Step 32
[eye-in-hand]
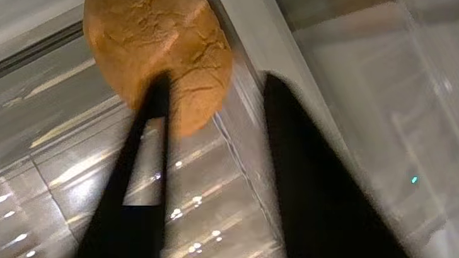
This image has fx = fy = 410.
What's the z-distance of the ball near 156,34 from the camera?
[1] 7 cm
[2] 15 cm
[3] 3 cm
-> 2
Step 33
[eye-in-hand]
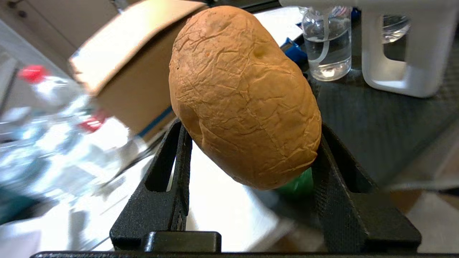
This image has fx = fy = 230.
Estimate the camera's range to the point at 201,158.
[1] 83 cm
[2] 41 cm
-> 2
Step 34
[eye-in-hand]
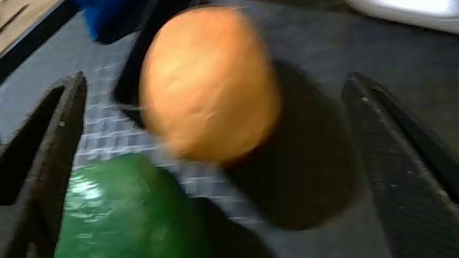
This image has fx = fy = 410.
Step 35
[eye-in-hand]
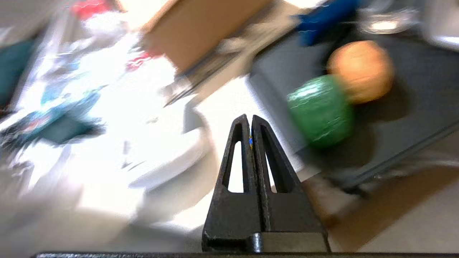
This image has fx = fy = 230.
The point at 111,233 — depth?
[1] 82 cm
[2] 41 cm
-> 2
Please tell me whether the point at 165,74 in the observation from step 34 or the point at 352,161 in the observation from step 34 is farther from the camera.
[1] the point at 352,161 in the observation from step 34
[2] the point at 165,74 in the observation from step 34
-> 1
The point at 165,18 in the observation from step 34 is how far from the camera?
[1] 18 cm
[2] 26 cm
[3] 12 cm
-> 2
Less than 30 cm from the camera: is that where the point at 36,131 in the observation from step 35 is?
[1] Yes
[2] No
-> 2
